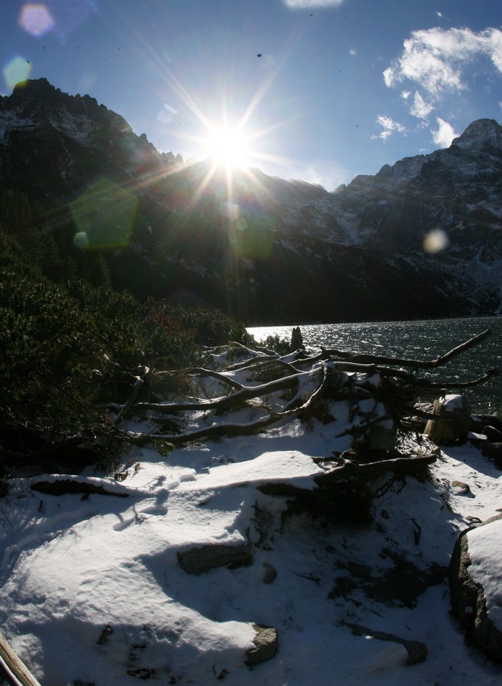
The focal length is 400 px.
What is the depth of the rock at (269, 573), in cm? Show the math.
Edges: (269, 563), (268, 584)
True size ≈ 29.7 cm
Size in pixels = sqrt((269 - 268)^2 + (584 - 563)^2) = 21 px
Distance = focal length * true size / size in pixels = 400 * 29.7 / 21 = 565.7 cm
